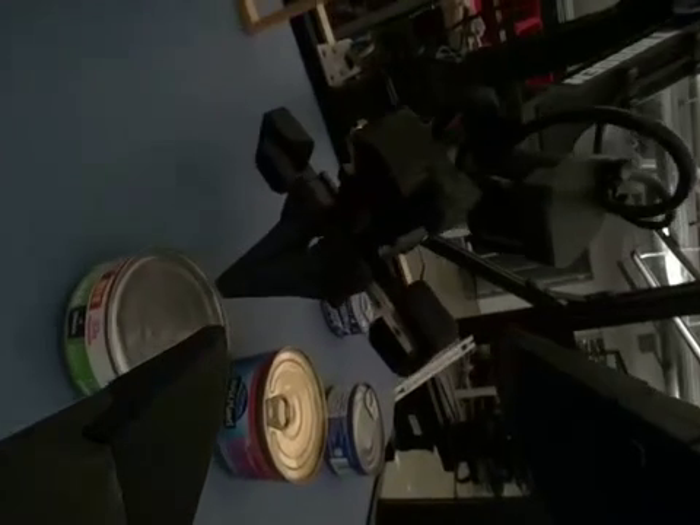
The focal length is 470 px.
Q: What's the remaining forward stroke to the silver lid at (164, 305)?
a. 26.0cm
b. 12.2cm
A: b
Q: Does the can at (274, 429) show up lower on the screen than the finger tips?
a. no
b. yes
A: b
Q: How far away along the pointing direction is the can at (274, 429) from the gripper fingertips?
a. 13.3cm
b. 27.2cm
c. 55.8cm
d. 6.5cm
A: a
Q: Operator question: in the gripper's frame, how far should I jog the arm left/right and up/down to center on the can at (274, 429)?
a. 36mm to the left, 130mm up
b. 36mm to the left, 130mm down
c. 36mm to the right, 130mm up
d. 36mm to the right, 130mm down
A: b
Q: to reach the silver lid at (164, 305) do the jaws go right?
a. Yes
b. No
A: b
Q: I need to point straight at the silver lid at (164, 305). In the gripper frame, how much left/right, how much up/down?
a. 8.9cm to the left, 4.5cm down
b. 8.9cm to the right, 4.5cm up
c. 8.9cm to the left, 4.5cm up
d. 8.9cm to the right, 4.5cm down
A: a
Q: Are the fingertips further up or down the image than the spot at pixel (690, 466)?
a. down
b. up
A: b
